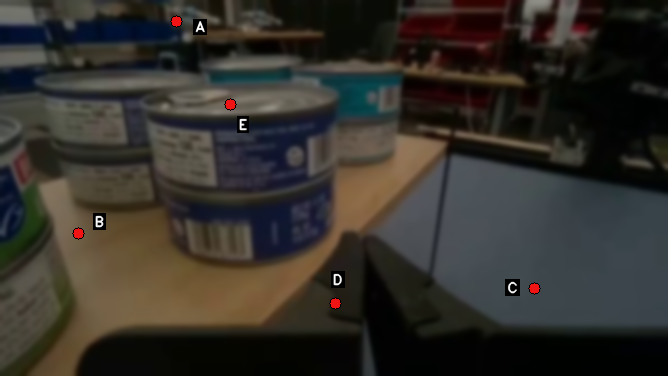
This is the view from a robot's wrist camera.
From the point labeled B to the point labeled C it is 392 mm.
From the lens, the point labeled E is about 156 mm away.
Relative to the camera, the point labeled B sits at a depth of 179 mm.
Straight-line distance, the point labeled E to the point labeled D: 116 mm.
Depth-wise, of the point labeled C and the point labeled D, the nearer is the point labeled D.
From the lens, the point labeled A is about 3630 mm away.
